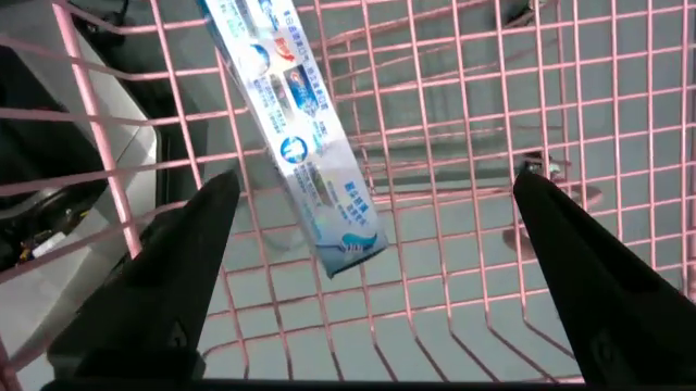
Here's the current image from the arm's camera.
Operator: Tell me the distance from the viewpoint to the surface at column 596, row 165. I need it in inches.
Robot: 32.6 inches.
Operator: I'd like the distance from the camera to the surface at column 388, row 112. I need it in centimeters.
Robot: 79.5 centimeters.
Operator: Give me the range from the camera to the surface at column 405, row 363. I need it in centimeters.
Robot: 90.9 centimeters.
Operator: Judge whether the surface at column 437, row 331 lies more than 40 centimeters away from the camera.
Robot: Yes.
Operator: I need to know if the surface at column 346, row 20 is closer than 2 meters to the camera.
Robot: Yes.
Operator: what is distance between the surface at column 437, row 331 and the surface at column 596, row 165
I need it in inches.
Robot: 21.6 inches.
